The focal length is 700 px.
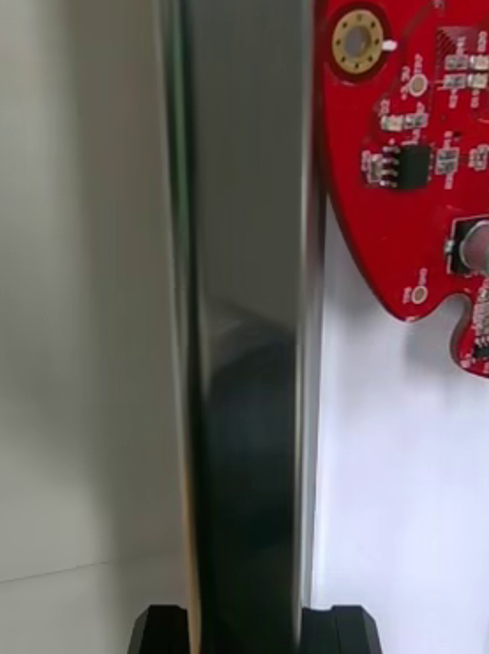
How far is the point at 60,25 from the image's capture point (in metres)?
0.09

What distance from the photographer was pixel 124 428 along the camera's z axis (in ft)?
0.40

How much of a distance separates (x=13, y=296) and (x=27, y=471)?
0.03 metres

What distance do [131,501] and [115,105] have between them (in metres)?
0.07

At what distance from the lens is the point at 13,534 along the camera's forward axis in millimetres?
125

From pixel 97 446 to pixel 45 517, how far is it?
17 mm

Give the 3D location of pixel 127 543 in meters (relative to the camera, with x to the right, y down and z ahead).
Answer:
(-0.022, 0.040, 0.132)

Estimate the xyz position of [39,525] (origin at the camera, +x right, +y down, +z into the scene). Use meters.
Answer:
(-0.036, 0.035, 0.126)

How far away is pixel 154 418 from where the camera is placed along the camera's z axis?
123 mm

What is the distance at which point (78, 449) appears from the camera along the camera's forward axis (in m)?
0.12

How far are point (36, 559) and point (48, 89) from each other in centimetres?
8.2

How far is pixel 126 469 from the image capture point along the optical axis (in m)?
0.13

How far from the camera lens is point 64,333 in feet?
0.37

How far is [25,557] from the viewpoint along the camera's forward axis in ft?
0.42

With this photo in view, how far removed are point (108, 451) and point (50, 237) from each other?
0.04 m

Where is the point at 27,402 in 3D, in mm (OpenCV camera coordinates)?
(-36, 12, 116)

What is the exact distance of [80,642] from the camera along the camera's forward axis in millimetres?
139
